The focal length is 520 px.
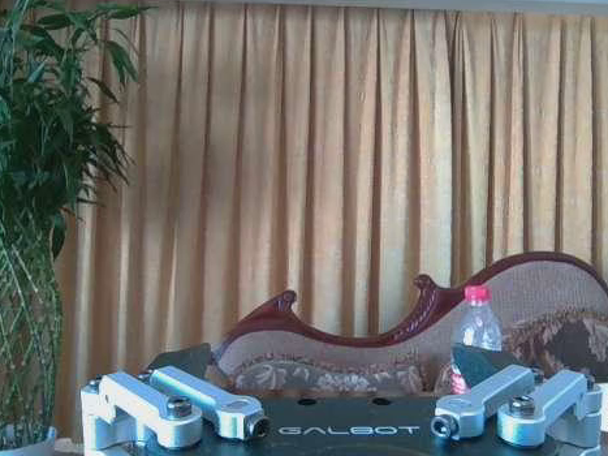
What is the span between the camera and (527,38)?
2737 mm

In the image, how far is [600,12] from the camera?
2677 mm

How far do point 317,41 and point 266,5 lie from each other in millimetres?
321

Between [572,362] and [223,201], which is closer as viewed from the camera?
[572,362]

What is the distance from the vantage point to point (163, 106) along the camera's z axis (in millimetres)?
2647

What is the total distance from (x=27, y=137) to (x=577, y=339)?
2.099m

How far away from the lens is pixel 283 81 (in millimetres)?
2677

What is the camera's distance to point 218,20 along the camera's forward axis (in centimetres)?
267.1

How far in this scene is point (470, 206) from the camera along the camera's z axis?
266.4cm

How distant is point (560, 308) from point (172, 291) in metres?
1.791

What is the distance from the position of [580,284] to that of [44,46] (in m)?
2.342

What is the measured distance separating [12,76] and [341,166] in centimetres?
149.9

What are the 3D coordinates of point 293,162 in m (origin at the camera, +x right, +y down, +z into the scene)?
(-0.054, -0.338, 2.645)

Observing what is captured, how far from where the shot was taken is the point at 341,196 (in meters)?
2.640

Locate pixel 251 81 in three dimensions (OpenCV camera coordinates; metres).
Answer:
(-0.270, -0.759, 2.665)

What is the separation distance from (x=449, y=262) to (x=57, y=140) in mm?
1840

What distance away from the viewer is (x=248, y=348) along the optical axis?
198.3 cm

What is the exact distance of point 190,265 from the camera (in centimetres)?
262.9

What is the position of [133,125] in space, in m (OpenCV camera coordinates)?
(-0.876, -0.525, 2.637)

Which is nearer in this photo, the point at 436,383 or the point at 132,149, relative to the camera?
the point at 436,383

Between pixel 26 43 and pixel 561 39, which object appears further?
pixel 561 39
